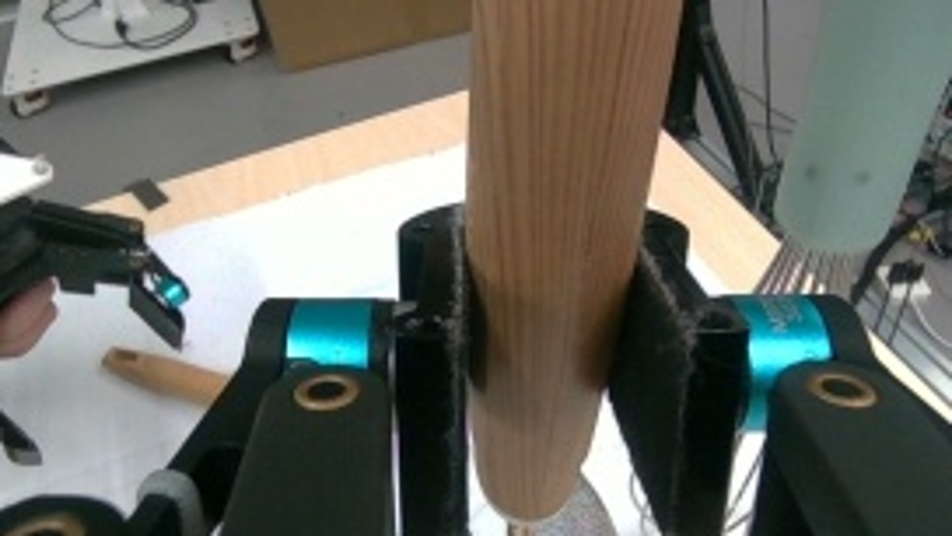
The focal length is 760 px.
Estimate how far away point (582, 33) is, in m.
0.070
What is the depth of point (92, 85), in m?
2.075
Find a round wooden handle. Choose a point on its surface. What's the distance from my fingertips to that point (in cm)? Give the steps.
Where the fingertips would meet: pixel (519, 284), depth ≈ 11.2 cm
Round wooden handle: pixel (565, 138), depth ≈ 7.6 cm
Ahead = object depth - fingertip depth = 7.6 - 11.2 = -3.6 cm
Right of the fingertips ≈ 0.2 cm
Down from the fingertips ≈ -1.7 cm
Distance = √(ahead² + right² + down²) = √((-3.6)² + 0.2² + (-1.7)²) = 4.0 cm
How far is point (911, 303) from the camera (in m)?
1.300
